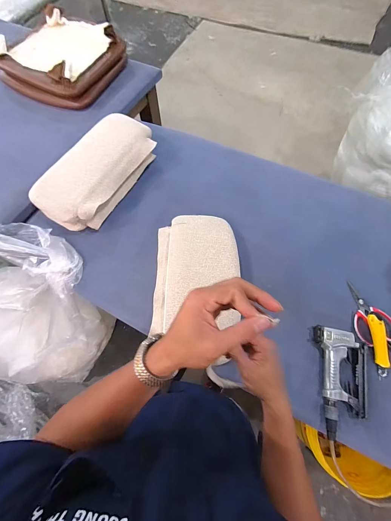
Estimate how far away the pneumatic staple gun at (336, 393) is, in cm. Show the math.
Edge pixels: (316, 325), (334, 442)
True size ≈ 29.6 cm
Size in the image = √((334 − 316)² + (442 − 325)²) = 118 px
Focal length ≈ 240 px
Depth = focal length × true size ÷ size in the image = 240 × 29.6 ÷ 118 = 60.2 cm
